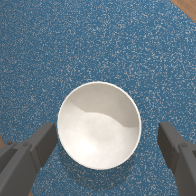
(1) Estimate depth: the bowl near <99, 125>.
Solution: 0.305m
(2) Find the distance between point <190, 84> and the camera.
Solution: 0.259m
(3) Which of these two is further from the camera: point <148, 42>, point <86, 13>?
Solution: point <86, 13>
